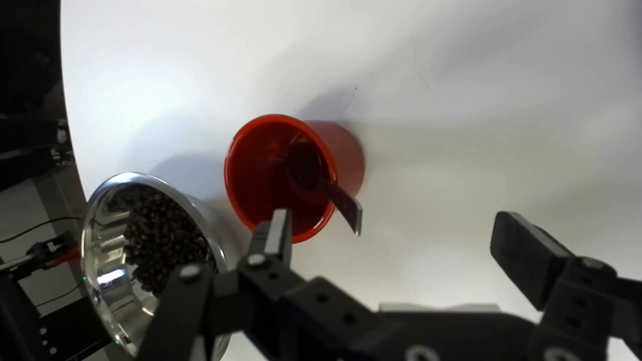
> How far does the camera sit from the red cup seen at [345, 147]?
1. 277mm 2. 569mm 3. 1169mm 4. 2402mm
1. 277mm
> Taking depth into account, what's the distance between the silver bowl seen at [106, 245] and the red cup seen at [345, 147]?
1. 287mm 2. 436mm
1. 287mm
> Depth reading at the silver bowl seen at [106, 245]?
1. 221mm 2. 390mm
2. 390mm
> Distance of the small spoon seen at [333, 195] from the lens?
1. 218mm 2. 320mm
1. 218mm
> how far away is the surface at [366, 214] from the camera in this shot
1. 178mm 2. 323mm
2. 323mm
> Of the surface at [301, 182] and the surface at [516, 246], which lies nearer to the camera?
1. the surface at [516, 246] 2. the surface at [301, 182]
1. the surface at [516, 246]
